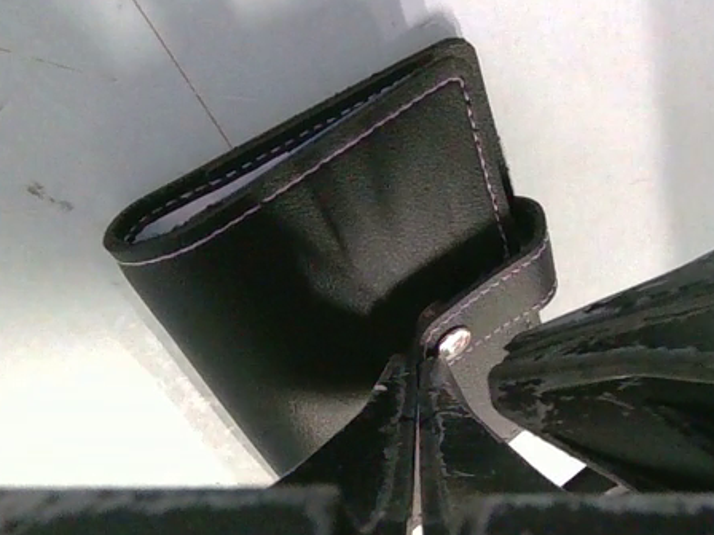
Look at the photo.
Operator: What's the range from the camera to the surface at (x=333, y=443)?
Robot: It's roughly 0.096 m from the lens.
Operator: Looking at this photo, is the surface at (x=448, y=495) farther from the camera than the surface at (x=13, y=432)? (Y/N)
Robot: N
Operator: Hey, which is nearer the camera, the surface at (x=131, y=207) or the surface at (x=595, y=222)?
Robot: The surface at (x=131, y=207) is in front.
Operator: Looking at this photo, is the surface at (x=566, y=59) farther from the camera than the surface at (x=588, y=207)? (Y/N)
Robot: N
Operator: Let me check the distance from the surface at (x=131, y=207) to the surface at (x=566, y=59).
Robot: That's roughly 0.099 m.
